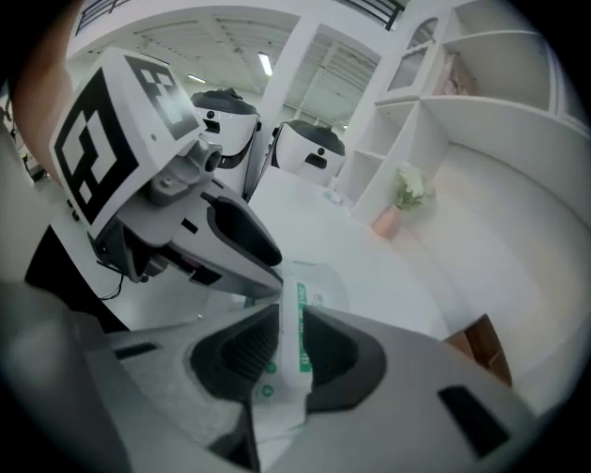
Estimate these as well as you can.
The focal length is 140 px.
**Question:** Estimate the distance that separates the surface at (289,238) and the surface at (306,183). I need it in metres.
**Answer:** approx. 0.445 metres

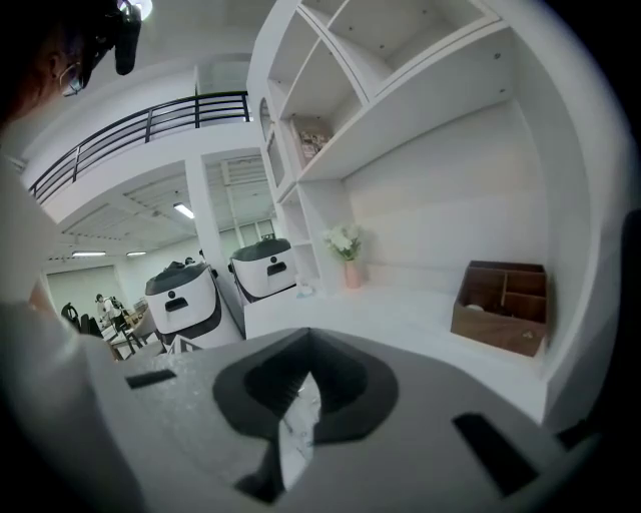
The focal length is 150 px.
**Question:** Estimate the distance that separates the surface at (219,289) and the surface at (231,124). I need it in metres.
**Answer:** approx. 2.105 metres

